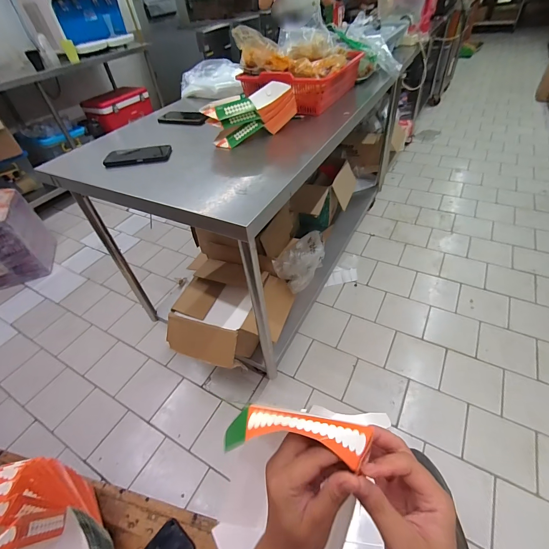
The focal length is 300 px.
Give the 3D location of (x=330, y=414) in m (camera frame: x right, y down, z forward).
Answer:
(0.104, 0.258, 0.557)

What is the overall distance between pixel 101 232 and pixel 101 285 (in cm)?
90.9

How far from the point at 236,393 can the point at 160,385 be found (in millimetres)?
336

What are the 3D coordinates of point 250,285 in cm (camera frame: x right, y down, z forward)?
(-6.0, 2.7, 75.7)

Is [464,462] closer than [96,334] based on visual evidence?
Yes

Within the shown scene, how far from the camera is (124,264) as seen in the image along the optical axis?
1124mm

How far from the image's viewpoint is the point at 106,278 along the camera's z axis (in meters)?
1.817

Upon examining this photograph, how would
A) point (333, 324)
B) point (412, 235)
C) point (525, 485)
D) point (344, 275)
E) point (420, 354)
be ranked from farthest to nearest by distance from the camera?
point (412, 235)
point (344, 275)
point (333, 324)
point (420, 354)
point (525, 485)

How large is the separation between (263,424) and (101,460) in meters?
1.198

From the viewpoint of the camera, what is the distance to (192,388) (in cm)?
125.0

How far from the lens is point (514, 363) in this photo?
1204 mm

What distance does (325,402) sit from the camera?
1.160m

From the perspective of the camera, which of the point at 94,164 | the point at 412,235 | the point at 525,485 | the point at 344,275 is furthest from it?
the point at 412,235

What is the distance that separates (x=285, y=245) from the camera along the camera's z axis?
53.91 inches

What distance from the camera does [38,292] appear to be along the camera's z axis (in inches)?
71.26

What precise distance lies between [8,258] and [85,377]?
40.08 inches

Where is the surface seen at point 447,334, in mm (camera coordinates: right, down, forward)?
(763, 265, 1326)

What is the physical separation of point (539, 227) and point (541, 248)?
203 millimetres

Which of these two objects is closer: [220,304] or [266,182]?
[266,182]

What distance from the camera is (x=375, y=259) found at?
169.1 cm

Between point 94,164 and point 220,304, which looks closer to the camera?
point 94,164

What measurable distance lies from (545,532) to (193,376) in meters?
1.225

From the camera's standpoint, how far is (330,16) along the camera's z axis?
80.91 inches
